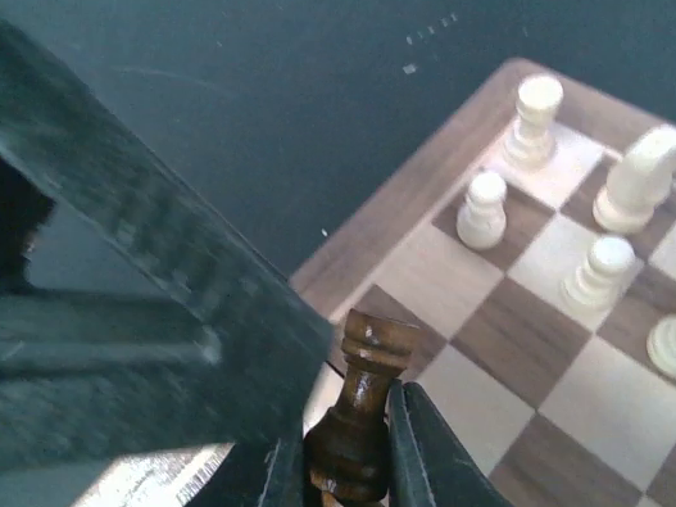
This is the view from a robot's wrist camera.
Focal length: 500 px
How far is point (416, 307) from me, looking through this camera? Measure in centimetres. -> Maybe 16.1 centimetres.
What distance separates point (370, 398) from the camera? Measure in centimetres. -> About 8.7 centimetres.
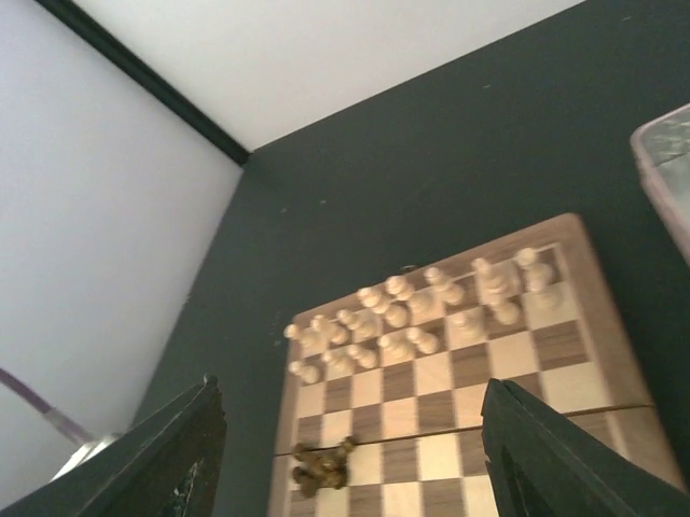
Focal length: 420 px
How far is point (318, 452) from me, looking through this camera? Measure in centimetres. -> Maybe 34.6 centimetres.
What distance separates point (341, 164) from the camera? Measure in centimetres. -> About 61.0 centimetres.
